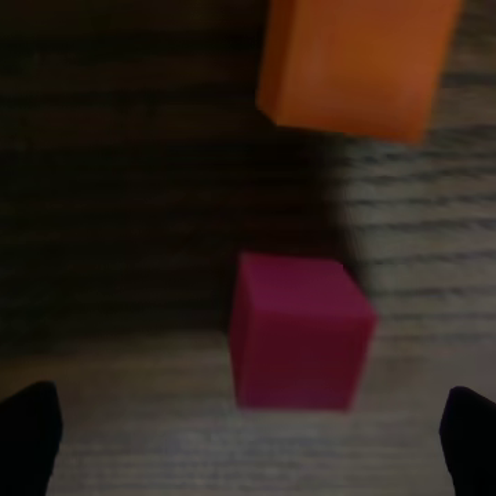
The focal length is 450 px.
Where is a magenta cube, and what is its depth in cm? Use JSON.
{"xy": [299, 331], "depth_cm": 8.7}
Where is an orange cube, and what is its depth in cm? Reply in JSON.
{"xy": [358, 62], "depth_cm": 6.8}
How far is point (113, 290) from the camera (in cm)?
10.8
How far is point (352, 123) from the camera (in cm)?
7.2
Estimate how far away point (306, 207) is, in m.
0.105
